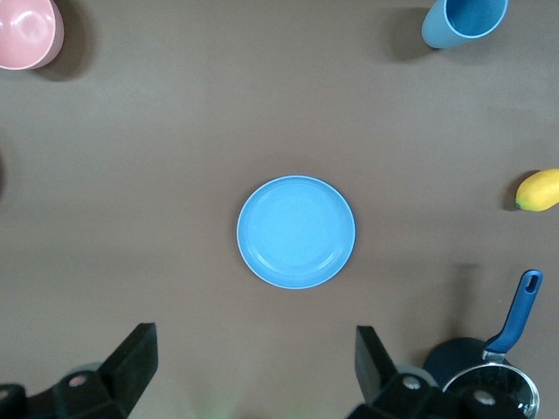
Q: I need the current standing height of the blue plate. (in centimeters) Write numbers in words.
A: Two centimetres
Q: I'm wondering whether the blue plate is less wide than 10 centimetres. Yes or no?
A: No
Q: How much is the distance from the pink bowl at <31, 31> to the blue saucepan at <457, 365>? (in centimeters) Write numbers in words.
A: Eighty-nine centimetres
